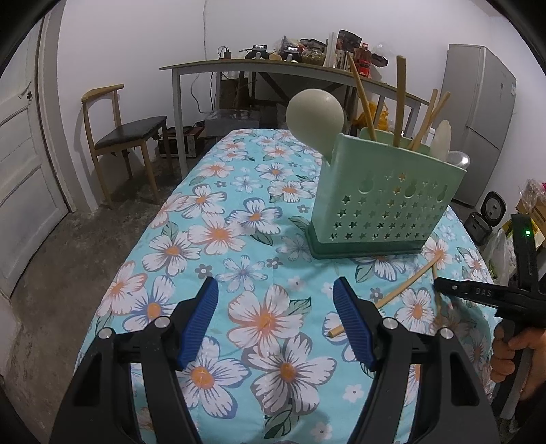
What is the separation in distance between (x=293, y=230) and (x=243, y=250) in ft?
0.239

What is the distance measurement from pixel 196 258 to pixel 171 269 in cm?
3.1

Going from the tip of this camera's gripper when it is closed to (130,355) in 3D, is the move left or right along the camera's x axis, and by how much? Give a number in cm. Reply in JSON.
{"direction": "left", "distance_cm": 5.5}

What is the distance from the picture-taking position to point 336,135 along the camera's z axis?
17.7 centimetres

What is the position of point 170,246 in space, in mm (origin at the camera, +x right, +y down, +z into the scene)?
(-119, 19, 222)

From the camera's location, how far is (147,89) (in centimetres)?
107.5

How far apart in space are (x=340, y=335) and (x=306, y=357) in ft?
0.123

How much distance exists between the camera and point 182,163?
3.496ft

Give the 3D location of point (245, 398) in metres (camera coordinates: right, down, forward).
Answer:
(-0.021, 0.127, 0.120)

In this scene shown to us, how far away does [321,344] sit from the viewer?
0.160 metres

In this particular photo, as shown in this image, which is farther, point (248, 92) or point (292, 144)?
point (248, 92)

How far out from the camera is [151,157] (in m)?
1.420

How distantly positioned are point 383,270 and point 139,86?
168.8cm

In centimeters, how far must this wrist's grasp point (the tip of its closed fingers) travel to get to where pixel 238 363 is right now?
7.9

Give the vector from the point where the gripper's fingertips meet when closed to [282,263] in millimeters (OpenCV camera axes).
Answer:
(10, 1, 93)

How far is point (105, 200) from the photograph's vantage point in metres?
1.030

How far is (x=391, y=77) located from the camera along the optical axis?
141.6 centimetres

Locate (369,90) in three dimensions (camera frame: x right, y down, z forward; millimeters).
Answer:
(393, -568, 650)

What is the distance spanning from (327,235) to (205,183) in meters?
0.205

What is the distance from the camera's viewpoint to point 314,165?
1.338 feet

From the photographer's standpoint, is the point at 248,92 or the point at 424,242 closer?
the point at 424,242

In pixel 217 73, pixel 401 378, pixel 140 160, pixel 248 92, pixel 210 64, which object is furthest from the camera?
pixel 248 92

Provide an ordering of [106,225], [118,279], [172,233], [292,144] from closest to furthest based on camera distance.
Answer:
[118,279] < [172,233] < [292,144] < [106,225]

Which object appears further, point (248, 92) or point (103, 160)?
point (248, 92)

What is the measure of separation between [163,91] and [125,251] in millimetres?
1329

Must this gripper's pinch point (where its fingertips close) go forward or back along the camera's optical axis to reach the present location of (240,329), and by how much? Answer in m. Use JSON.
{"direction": "forward", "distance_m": 0.037}

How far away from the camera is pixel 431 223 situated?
225mm
